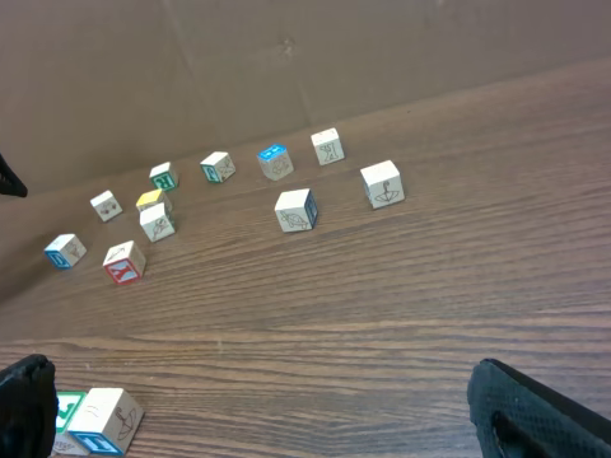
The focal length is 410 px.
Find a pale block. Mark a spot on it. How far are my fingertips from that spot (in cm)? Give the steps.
Where the fingertips would meet: at (271, 379), depth ~ 9.5 cm
Pale block: at (105, 424), depth ~ 25.7 cm
Ahead = object depth - fingertip depth = 25.7 - 9.5 = 16.2 cm
Right of the fingertips ~ -10.5 cm
Down from the fingertips ~ 8.9 cm
Straight-line distance = sqrt(ahead**2 + right**2 + down**2) = sqrt(16.2**2 + (-10.5)**2 + 8.9**2) = 21.3 cm
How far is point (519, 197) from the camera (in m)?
0.332
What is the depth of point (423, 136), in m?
0.464
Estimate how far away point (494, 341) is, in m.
0.243
